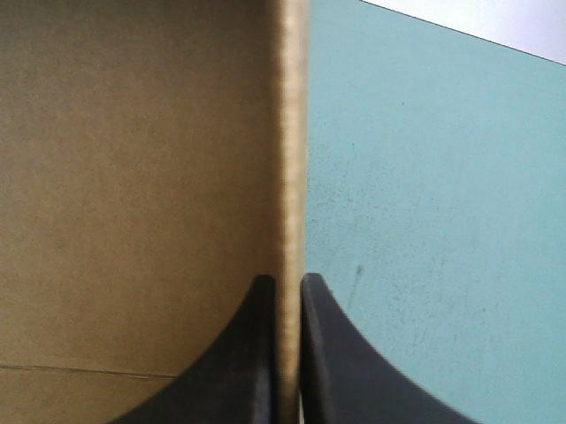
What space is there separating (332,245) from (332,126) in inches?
5.56

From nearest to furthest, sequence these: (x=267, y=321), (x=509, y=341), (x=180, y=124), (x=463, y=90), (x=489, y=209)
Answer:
(x=267, y=321) → (x=180, y=124) → (x=509, y=341) → (x=489, y=209) → (x=463, y=90)

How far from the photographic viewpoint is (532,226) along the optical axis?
0.493 meters

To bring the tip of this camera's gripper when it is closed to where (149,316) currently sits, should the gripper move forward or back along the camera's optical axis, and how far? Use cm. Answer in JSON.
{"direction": "forward", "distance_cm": 5.9}

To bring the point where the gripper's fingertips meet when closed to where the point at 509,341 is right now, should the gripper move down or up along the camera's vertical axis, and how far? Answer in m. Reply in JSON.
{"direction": "down", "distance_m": 0.118}

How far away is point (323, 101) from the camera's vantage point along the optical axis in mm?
517

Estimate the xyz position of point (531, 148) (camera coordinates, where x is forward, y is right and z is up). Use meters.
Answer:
(0.532, 0.301, 0.052)

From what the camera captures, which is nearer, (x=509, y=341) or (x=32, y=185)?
(x=32, y=185)

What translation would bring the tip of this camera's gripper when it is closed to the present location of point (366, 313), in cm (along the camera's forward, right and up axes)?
(31.0, 8.2, -8.8)

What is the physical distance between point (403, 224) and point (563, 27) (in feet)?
1.283

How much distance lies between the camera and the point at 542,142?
1.766 feet

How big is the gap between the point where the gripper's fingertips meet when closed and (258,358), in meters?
0.044

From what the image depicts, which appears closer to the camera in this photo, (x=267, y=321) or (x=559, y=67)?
(x=267, y=321)

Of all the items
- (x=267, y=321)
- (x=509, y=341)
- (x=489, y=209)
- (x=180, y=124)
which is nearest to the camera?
(x=267, y=321)

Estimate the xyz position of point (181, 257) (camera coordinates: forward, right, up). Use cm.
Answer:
(17.6, -4.0, -2.7)

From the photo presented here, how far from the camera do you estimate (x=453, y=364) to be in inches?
16.77

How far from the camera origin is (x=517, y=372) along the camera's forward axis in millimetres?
431

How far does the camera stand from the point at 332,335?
0.087 m

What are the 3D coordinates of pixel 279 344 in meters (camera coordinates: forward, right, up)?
(0.089, 0.000, -0.031)

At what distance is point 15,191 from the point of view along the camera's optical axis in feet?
0.573

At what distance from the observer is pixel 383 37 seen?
0.564m

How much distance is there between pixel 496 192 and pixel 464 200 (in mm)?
42

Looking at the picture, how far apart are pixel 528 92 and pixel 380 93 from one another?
19.8 centimetres

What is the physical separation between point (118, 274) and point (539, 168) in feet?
1.675

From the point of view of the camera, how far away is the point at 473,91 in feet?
1.811

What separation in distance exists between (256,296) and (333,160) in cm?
39.6

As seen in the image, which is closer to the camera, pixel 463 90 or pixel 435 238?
pixel 435 238
